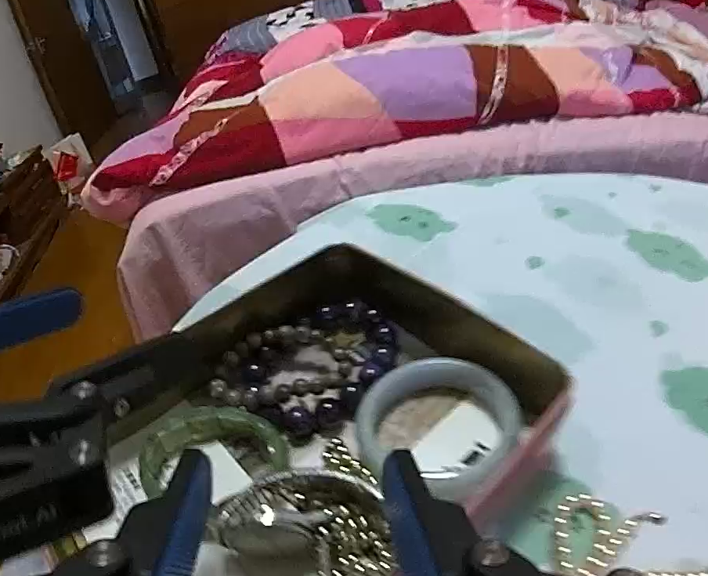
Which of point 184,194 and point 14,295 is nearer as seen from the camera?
point 184,194

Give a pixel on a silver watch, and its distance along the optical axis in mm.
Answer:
[265, 523], 153 mm

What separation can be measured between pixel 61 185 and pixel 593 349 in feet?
8.19

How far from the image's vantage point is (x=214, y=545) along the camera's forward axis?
17.1 centimetres

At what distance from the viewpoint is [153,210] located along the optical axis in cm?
80.5

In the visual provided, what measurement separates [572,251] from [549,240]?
1.9cm

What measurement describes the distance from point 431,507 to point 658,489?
148mm

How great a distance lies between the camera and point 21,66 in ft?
7.63

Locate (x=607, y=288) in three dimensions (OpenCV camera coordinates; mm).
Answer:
(156, -3, 266)

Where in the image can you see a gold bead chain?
(355, 531)

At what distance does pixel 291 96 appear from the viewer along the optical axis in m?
0.84

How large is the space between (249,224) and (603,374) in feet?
2.23

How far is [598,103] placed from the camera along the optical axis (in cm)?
85.5

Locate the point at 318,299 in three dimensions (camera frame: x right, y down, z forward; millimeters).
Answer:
(-20, 6, 264)

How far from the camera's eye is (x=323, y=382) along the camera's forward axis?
0.718 ft

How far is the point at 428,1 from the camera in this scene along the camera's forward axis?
69.79 inches

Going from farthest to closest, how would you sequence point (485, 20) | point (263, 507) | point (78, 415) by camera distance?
point (485, 20)
point (263, 507)
point (78, 415)

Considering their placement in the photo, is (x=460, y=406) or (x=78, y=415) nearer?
(x=78, y=415)

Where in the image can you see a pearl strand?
(597, 539)

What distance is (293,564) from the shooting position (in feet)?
0.54
